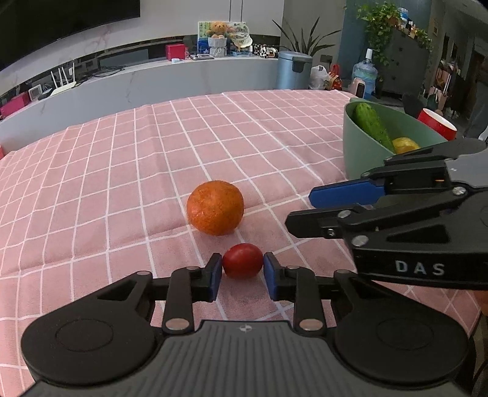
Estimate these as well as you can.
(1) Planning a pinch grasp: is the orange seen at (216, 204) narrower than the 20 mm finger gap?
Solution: nope
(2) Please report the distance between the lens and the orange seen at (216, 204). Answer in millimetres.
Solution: 177
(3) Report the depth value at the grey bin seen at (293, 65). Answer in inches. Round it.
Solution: 51
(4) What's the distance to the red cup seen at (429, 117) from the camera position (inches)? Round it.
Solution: 11
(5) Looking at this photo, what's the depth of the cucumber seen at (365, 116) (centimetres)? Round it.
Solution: 24
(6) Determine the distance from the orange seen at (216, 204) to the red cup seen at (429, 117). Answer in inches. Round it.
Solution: 15
